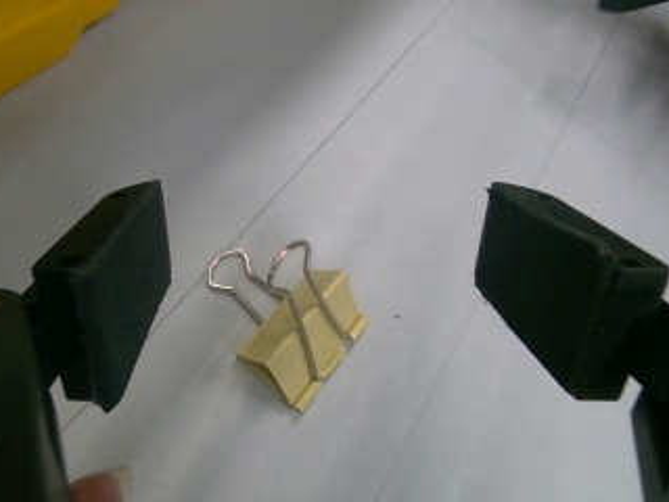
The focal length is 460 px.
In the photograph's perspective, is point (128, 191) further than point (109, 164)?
No

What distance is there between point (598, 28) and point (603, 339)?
0.315 meters

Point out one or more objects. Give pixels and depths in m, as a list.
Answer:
- white table (477, 126): 0.238 m
- yellow binder clip (304, 335): 0.144 m

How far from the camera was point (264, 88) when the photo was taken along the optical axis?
0.198 meters

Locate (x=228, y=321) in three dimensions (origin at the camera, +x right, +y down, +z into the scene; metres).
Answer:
(-0.037, 0.024, 0.154)

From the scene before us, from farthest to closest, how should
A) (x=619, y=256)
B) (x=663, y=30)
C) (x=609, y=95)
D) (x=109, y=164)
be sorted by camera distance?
(x=663, y=30)
(x=609, y=95)
(x=109, y=164)
(x=619, y=256)

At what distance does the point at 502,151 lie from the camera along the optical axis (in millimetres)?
238

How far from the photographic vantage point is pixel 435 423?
0.169 meters

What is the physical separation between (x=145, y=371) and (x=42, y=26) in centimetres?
12.5

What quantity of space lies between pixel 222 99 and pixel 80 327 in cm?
13.9

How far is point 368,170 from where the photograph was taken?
20.2 centimetres

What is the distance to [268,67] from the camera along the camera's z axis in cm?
20.3

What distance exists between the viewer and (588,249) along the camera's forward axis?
0.082 metres

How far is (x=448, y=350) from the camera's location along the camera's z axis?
182 millimetres

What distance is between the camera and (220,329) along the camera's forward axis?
15.2 centimetres

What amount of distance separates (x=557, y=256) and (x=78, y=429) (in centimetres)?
13.3

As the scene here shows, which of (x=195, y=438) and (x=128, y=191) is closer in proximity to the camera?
(x=128, y=191)

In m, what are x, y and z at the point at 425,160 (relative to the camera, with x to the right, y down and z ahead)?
(0.042, -0.042, 0.217)
